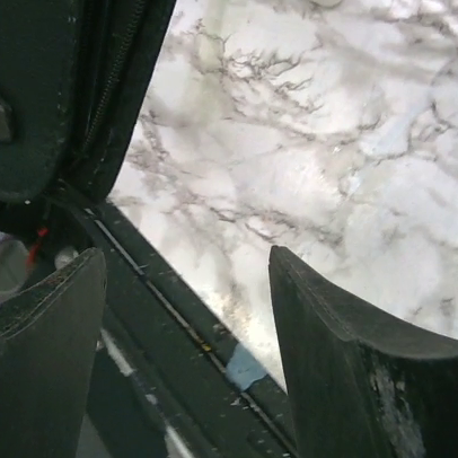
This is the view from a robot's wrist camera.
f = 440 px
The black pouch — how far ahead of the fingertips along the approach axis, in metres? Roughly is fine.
0.05 m
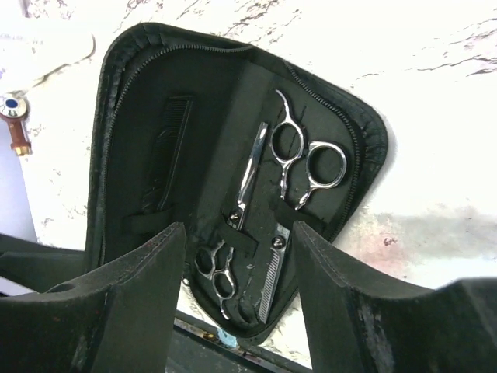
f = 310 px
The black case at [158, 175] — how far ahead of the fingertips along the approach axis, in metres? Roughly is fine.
0.06 m
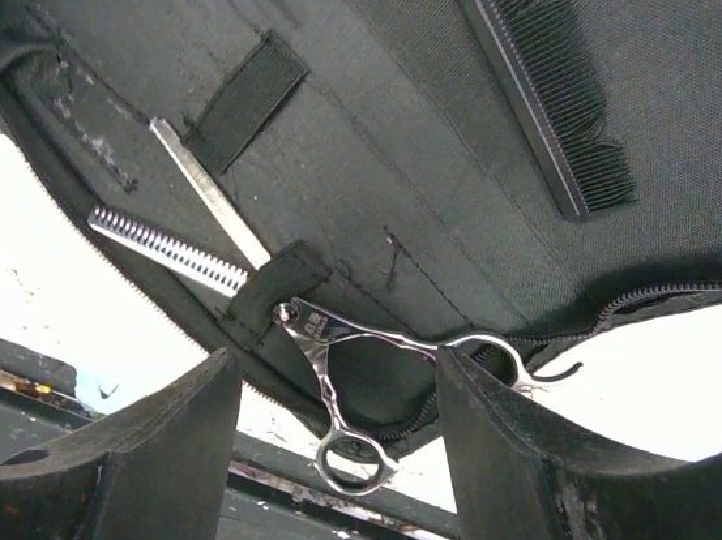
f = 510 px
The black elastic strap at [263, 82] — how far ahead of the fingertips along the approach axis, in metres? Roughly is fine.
0.07 m
